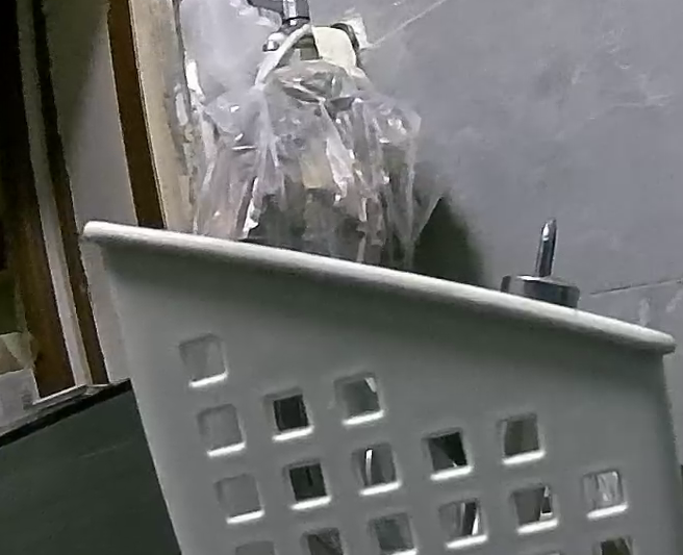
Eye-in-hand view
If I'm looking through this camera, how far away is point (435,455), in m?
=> approx. 0.099m
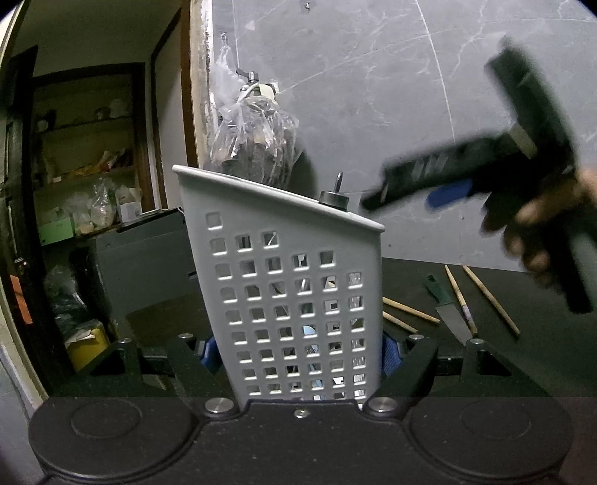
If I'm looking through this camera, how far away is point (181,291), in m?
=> approx. 1.101m
